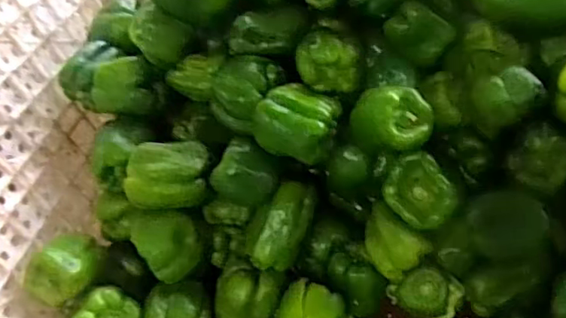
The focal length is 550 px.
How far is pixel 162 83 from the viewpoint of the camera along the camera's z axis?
26.82 inches

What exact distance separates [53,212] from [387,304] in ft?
1.303

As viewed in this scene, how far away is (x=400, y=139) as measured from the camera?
54.0 cm

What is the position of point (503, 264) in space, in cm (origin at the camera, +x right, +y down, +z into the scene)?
(23.2, 11.2, 55.9)

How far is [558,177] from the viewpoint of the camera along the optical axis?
52.4 centimetres

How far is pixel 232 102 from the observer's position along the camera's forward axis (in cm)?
61.2

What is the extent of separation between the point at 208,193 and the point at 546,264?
37.0cm

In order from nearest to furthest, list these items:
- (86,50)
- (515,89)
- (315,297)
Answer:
(515,89), (315,297), (86,50)

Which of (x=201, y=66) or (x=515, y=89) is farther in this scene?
(x=201, y=66)

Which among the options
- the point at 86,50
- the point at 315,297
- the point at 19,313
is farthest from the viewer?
the point at 86,50

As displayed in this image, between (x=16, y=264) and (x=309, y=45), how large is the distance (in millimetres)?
380

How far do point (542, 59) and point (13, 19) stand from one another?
0.614 m

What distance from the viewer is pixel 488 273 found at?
1.885ft

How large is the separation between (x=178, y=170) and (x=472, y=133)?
315 mm

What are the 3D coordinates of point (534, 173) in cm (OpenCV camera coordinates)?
(25.5, 1.6, 53.0)

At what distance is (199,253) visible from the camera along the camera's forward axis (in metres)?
0.644

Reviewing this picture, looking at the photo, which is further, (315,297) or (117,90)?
(117,90)

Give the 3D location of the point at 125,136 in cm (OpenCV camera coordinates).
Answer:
(-17.1, -2.7, 67.1)

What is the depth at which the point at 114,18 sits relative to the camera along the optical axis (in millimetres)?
734

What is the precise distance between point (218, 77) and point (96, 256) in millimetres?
230

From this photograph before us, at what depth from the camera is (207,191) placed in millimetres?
630

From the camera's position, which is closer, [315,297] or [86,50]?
[315,297]

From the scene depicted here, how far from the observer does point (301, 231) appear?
2.010ft
